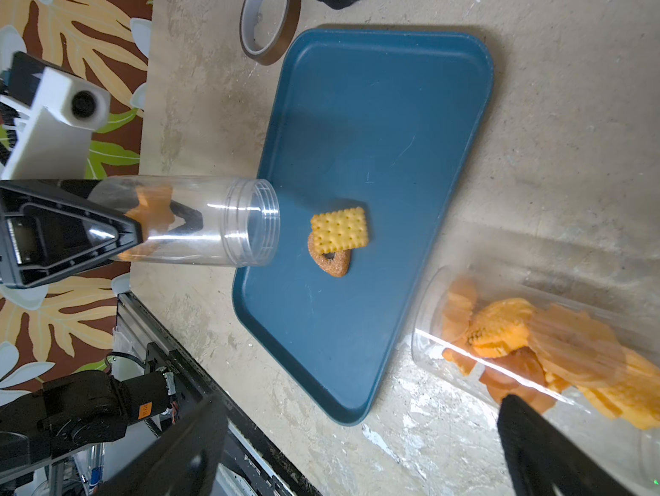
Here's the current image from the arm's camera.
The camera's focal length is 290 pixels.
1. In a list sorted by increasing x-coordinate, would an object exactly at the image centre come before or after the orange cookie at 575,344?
before
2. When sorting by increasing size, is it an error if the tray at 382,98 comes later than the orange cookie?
no
